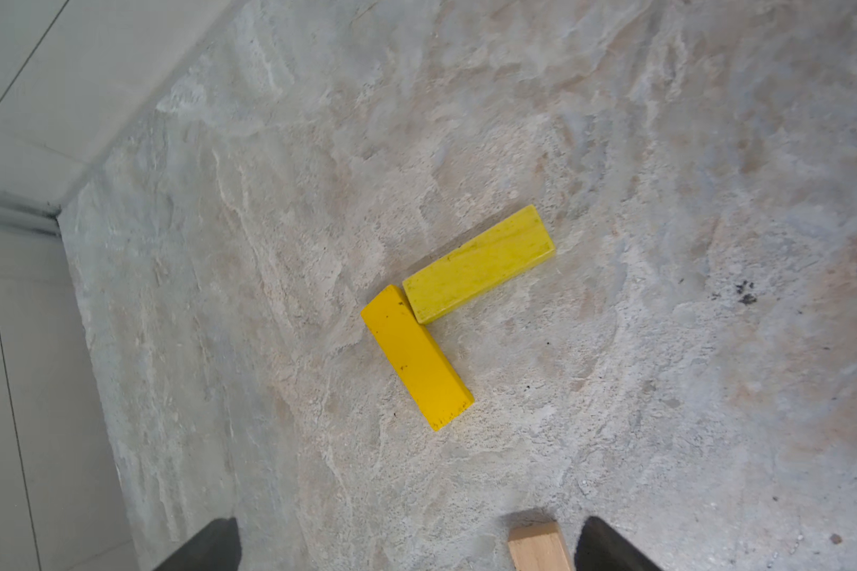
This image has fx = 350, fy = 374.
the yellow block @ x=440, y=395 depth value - 21.4 centimeters.
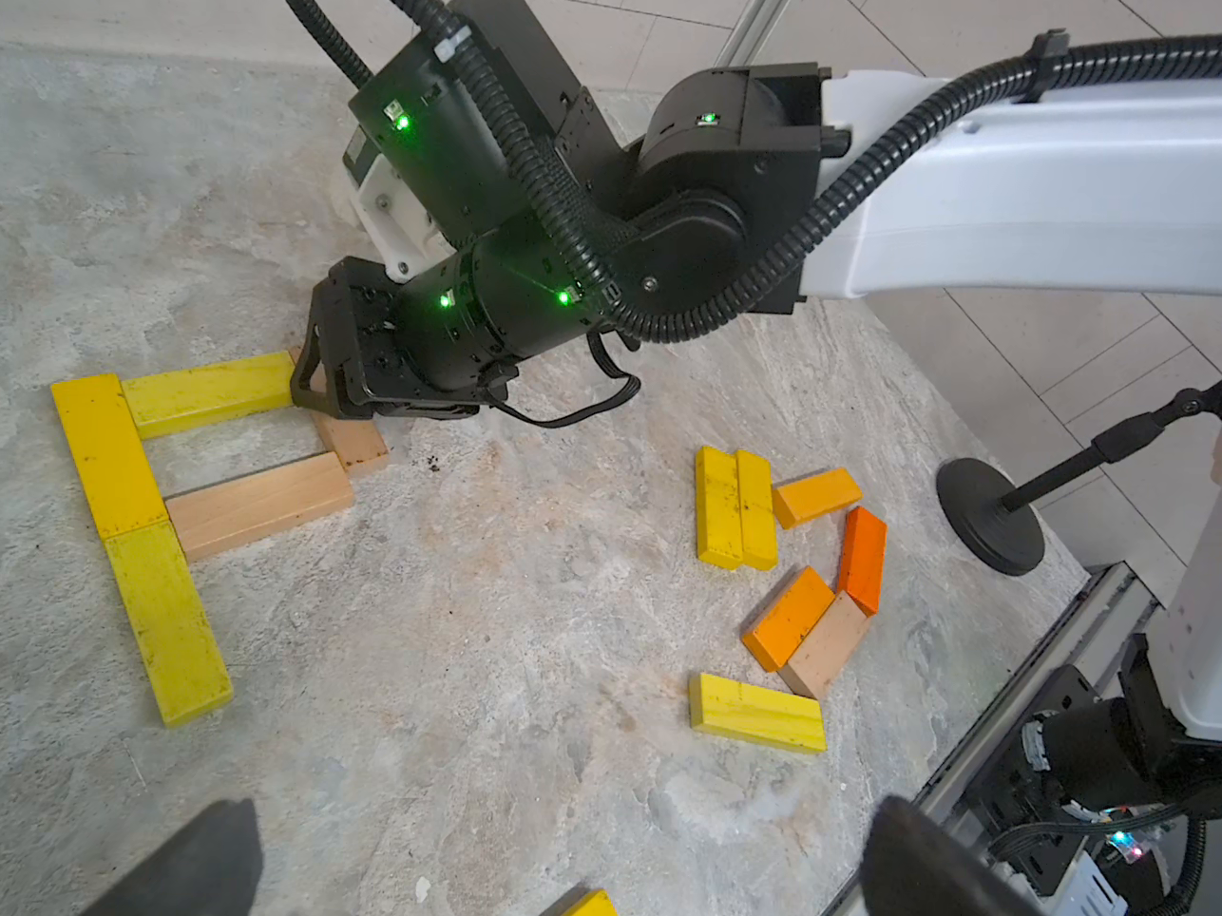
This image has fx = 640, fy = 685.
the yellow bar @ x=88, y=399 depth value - 31.8 centimeters.
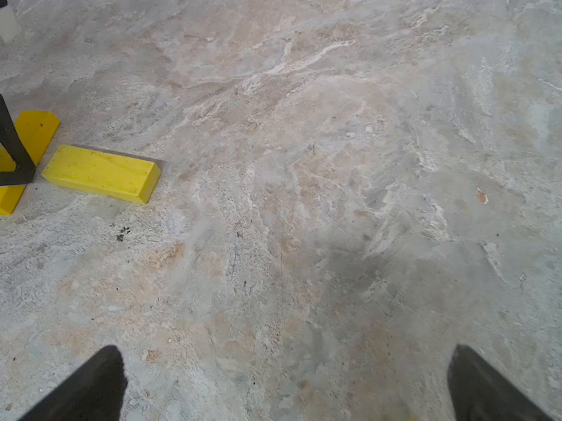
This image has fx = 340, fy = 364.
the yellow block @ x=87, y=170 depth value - 26.7 centimeters.
